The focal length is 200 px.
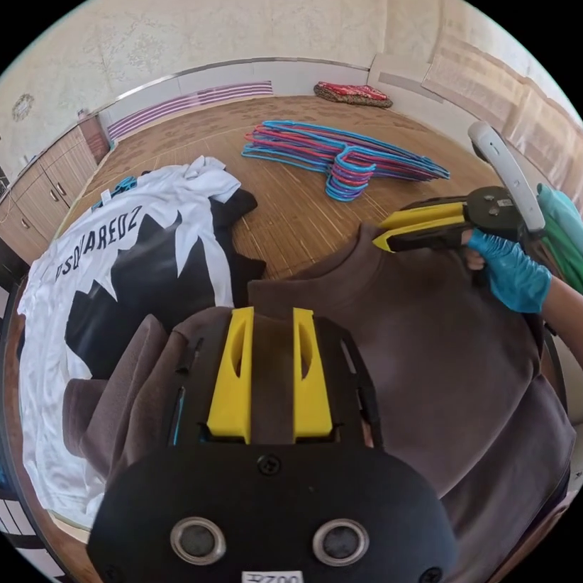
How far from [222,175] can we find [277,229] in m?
0.142

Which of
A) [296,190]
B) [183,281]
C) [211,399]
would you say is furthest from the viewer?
[296,190]

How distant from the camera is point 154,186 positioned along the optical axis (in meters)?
0.349

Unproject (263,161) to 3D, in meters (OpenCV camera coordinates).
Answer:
(-0.067, -0.338, 0.457)

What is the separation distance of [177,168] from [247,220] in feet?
0.902

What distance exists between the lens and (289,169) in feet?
1.411

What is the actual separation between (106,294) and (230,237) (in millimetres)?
219

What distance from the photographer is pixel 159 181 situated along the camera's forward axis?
35.5 centimetres

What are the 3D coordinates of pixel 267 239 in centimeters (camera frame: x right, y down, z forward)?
(-3.5, -8.0, 29.9)

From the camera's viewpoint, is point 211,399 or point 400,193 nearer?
point 211,399

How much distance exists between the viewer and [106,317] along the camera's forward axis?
20.8 centimetres

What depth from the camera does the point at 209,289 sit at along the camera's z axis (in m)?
0.226

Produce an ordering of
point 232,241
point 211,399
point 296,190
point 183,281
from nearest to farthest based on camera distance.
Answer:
point 211,399
point 183,281
point 232,241
point 296,190

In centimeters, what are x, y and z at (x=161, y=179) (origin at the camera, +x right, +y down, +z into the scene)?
(-29.3, -26.7, 36.2)

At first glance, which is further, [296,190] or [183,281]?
[296,190]

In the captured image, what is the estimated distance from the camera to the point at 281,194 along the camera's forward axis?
366 mm

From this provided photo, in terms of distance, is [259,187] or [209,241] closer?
[209,241]

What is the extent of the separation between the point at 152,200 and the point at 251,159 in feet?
0.941

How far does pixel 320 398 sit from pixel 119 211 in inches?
19.62

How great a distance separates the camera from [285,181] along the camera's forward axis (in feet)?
1.296

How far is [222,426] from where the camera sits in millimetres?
56

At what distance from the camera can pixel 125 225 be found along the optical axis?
29.0 centimetres

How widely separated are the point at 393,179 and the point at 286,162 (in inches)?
10.80
